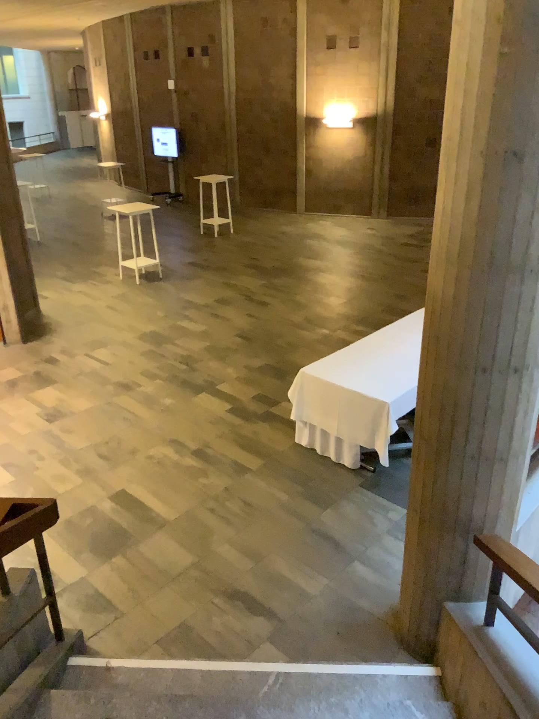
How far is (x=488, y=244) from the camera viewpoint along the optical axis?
2.28m

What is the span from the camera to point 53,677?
2916 millimetres

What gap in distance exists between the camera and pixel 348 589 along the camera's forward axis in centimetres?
373

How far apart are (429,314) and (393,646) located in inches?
75.6

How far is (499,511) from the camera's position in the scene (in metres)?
2.74

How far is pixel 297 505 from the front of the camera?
4520mm

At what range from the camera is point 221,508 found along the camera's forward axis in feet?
14.7

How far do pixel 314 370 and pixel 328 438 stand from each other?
57cm

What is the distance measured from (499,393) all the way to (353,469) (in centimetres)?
253

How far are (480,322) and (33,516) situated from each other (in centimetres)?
223

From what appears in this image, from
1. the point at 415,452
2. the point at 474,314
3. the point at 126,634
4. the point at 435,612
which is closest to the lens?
the point at 474,314

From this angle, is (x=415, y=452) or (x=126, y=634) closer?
(x=415, y=452)

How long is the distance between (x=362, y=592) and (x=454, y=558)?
994 mm

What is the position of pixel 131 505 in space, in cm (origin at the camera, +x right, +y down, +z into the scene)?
(-103, 116, 452)

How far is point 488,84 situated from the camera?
6.90ft

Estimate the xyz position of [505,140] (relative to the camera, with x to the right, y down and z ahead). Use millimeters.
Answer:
(841, -749, 2129)

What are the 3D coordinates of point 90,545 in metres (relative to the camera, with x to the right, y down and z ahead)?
(-1.22, 1.32, 4.11)

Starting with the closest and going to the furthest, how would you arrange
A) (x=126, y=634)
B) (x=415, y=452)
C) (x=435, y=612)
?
1. (x=415, y=452)
2. (x=435, y=612)
3. (x=126, y=634)

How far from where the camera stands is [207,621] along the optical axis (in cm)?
352

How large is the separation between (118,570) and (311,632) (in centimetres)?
132

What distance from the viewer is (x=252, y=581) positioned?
3814 millimetres

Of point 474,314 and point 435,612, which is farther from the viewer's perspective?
point 435,612
